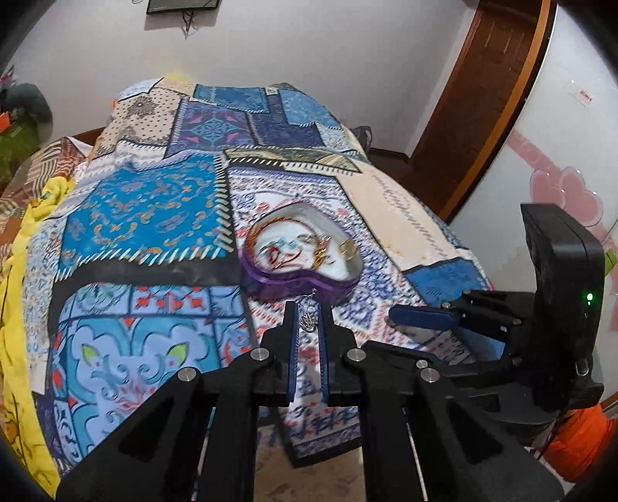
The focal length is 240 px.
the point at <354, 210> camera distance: 0.322m
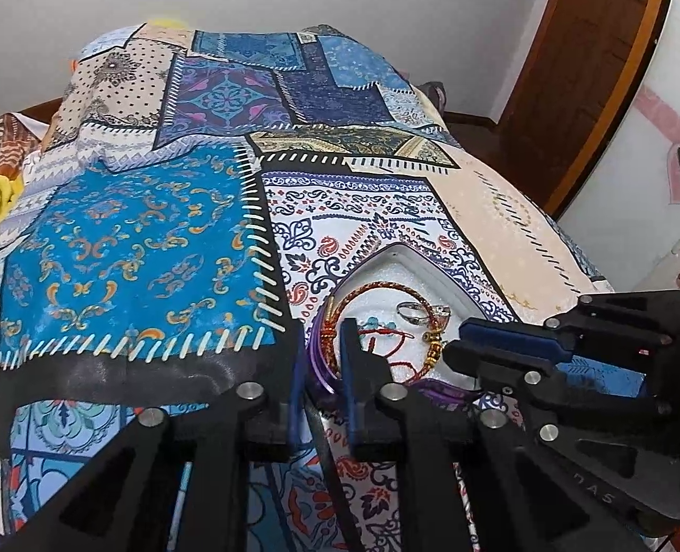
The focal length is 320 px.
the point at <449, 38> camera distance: 1.355m
